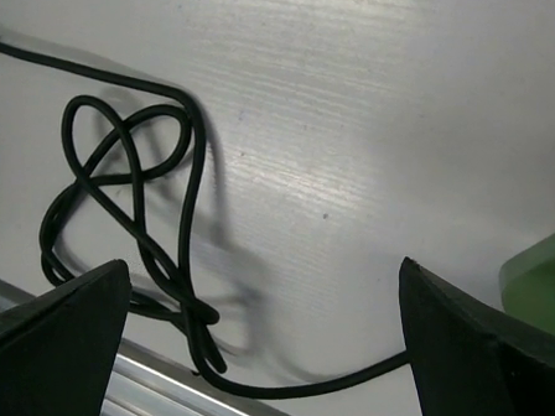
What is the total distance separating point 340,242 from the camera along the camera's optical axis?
27.0cm

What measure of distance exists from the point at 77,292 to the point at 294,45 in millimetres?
185

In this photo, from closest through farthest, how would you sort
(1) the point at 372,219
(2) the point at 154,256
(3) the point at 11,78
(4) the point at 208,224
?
(1) the point at 372,219, (2) the point at 154,256, (4) the point at 208,224, (3) the point at 11,78

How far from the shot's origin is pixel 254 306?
303 millimetres

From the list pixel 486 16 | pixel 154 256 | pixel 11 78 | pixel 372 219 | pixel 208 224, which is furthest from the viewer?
pixel 11 78

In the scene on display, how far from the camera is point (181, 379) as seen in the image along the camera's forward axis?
344mm

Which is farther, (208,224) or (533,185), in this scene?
(208,224)

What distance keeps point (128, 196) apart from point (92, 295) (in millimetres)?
211

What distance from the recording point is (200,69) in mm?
280

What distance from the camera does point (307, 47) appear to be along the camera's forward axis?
0.252m

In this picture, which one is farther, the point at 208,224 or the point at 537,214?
the point at 208,224

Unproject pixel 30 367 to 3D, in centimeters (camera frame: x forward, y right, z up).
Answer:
(9.1, -4.7, -3.0)

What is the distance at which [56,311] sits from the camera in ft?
0.333

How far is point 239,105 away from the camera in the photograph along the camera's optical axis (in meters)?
0.276

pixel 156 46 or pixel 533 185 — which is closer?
pixel 533 185

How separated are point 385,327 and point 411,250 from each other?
0.048 m

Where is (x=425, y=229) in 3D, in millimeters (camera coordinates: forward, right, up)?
(249, 76, -11)

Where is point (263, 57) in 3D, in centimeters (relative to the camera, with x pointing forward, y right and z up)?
(26.3, -0.8, 8.1)

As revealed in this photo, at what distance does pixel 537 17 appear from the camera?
8.21 inches

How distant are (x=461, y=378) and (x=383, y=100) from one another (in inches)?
6.80

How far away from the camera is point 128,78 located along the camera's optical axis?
29.3 centimetres

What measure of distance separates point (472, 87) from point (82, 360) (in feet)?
0.653

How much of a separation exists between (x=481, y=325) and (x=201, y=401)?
288 millimetres
